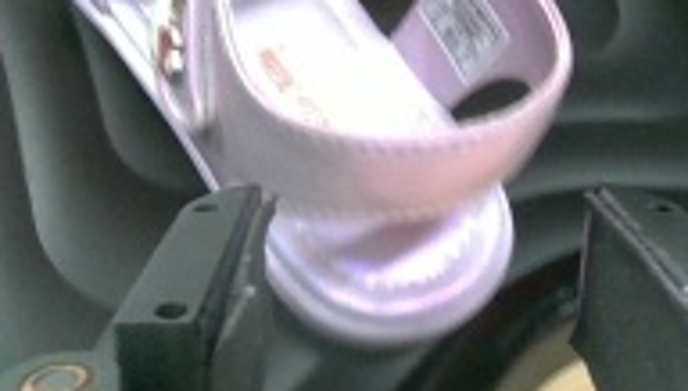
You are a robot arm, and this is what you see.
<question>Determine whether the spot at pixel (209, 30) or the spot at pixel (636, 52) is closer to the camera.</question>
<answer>the spot at pixel (209, 30)</answer>
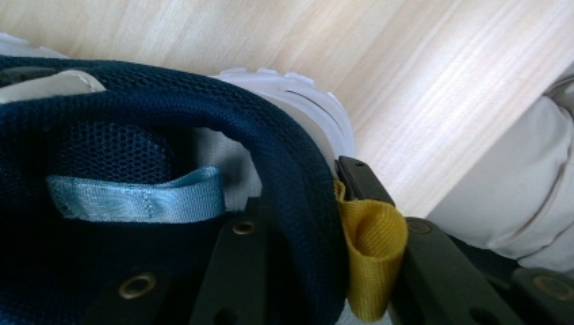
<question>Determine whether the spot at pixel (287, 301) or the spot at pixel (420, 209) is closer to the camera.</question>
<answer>the spot at pixel (287, 301)</answer>
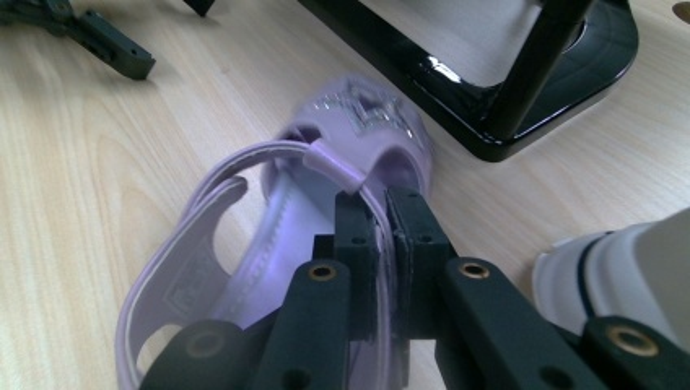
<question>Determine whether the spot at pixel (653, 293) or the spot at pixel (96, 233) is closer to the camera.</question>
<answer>the spot at pixel (653, 293)</answer>
